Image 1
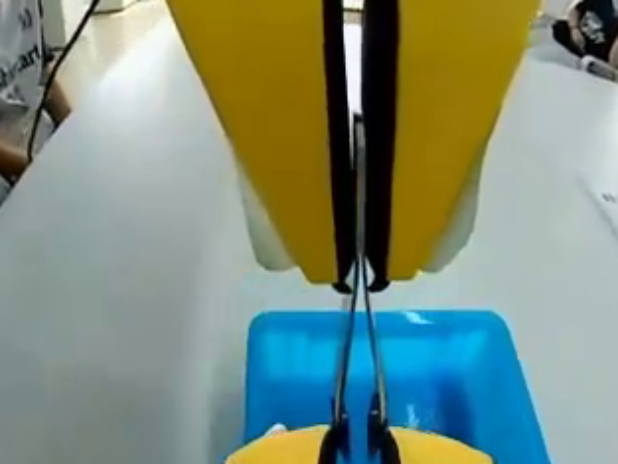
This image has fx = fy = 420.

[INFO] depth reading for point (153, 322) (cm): 23.3
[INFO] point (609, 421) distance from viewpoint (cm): 18.9
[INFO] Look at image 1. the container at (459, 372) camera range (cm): 20.6
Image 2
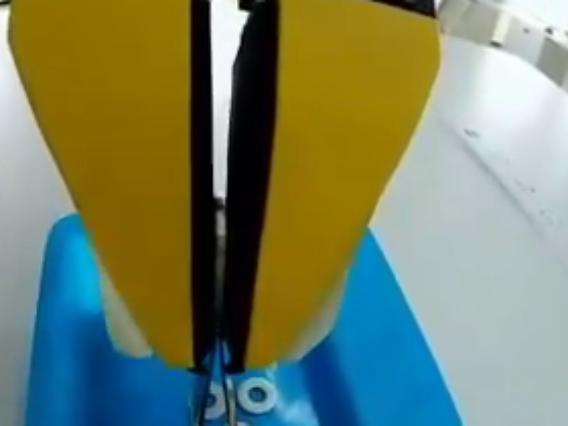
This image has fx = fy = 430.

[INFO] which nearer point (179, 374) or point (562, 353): point (179, 374)
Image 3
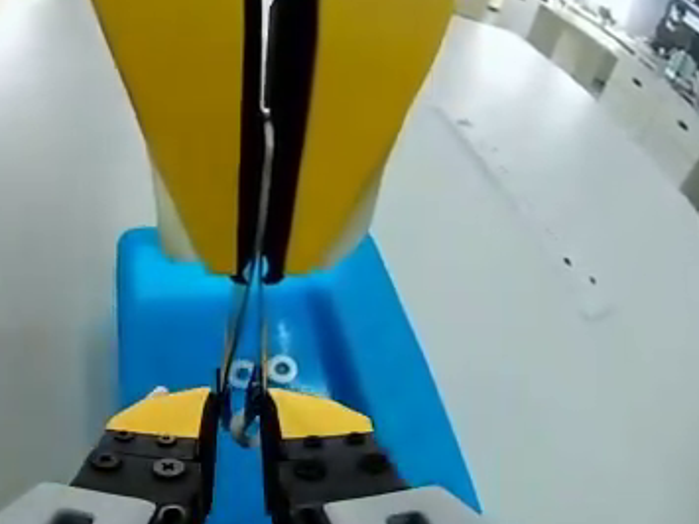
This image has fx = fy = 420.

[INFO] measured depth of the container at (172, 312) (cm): 20.0
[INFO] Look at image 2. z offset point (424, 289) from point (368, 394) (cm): 7.5
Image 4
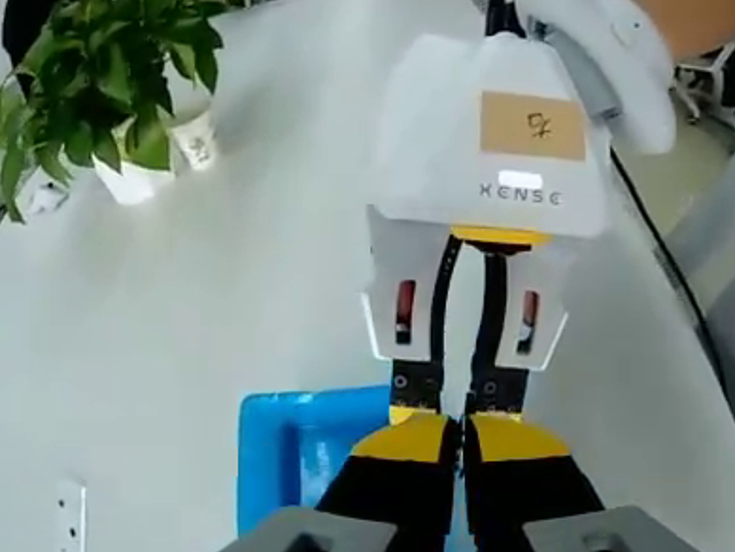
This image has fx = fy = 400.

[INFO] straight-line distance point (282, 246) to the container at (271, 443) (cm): 20.6
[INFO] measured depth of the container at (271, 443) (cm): 26.7
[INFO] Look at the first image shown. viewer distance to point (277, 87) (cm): 4.7
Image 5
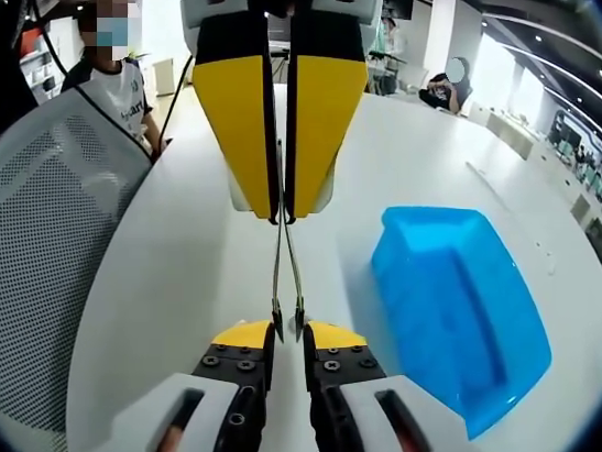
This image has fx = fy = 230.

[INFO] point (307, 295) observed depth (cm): 16.6
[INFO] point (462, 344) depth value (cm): 13.6
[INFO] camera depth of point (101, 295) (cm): 13.3
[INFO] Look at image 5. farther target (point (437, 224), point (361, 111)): point (361, 111)
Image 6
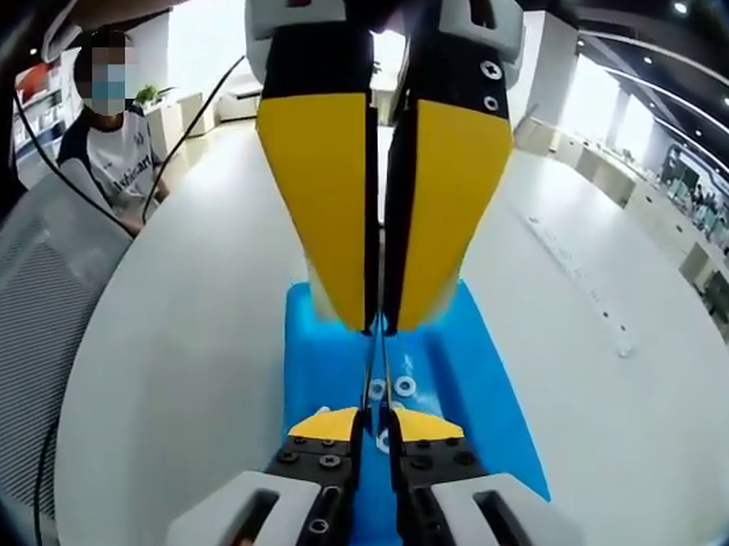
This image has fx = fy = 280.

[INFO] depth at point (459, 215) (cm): 5.1
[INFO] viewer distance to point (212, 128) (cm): 347.9
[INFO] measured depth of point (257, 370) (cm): 18.2
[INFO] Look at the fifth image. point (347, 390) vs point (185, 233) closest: point (347, 390)
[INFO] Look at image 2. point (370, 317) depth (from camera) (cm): 15.6
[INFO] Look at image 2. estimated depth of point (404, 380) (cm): 13.2
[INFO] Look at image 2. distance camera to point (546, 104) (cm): 64.3
